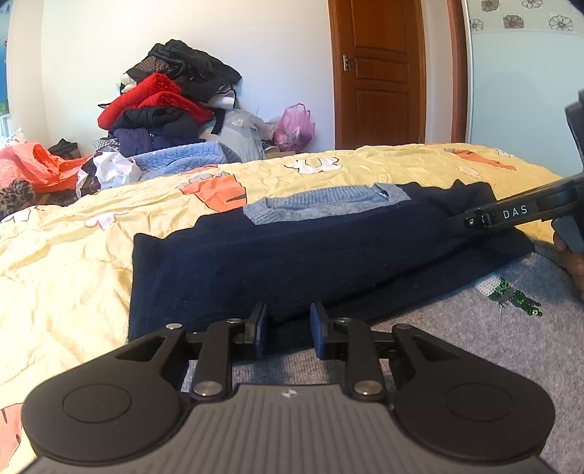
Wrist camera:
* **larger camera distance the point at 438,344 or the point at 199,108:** point at 199,108
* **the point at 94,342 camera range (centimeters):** 15
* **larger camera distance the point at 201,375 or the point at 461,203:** point at 461,203
